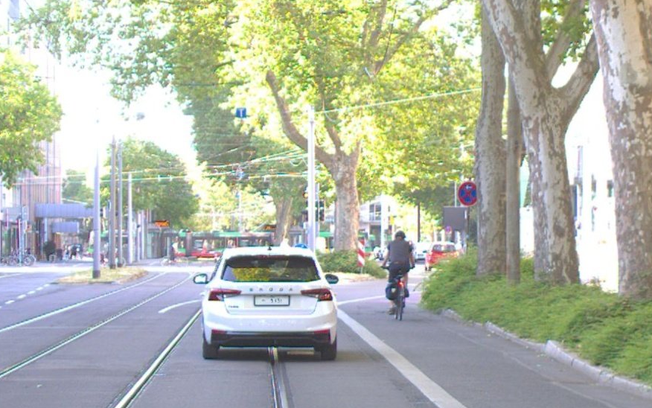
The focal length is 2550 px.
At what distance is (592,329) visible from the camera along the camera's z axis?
33332 millimetres

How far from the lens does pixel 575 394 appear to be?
26.5 metres

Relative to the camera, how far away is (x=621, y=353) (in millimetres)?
30098

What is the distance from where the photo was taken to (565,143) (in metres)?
43.8
